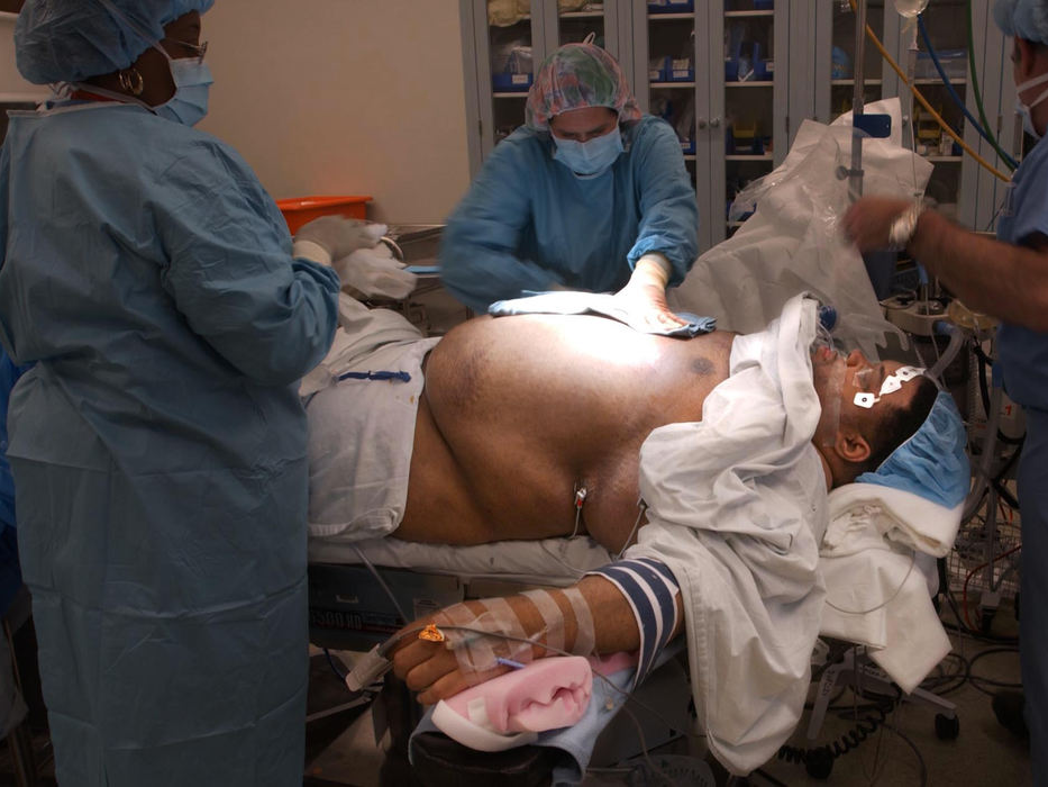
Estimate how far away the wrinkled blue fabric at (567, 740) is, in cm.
107.1
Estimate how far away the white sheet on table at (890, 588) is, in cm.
152.9
